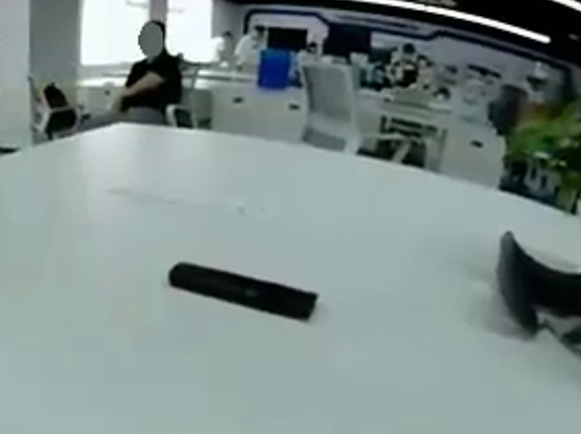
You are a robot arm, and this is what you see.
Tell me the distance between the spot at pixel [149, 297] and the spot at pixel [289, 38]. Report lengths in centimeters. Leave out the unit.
544.4
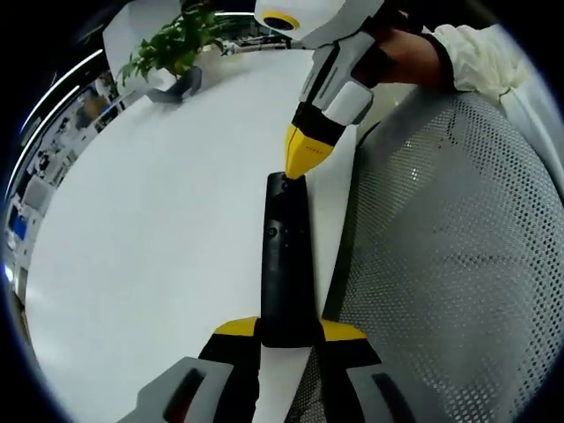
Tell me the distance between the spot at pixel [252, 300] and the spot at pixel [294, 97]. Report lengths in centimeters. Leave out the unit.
36.2
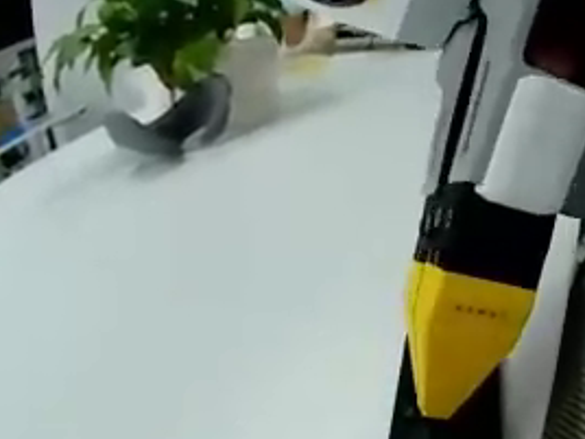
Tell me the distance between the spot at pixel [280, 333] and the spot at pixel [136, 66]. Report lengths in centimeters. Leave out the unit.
56.3
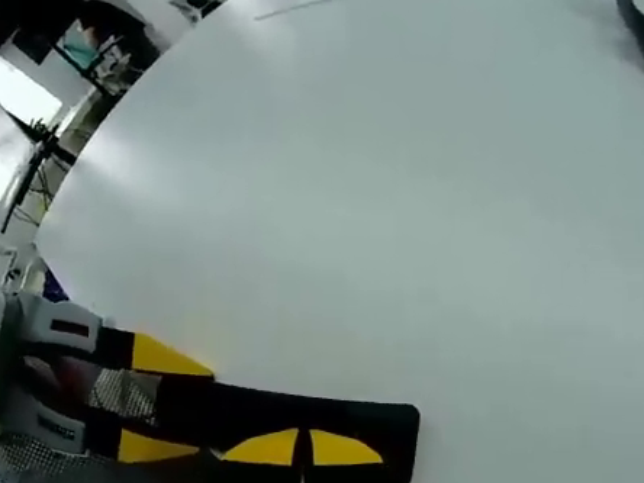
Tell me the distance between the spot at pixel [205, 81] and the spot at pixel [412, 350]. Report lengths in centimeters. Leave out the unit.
45.9
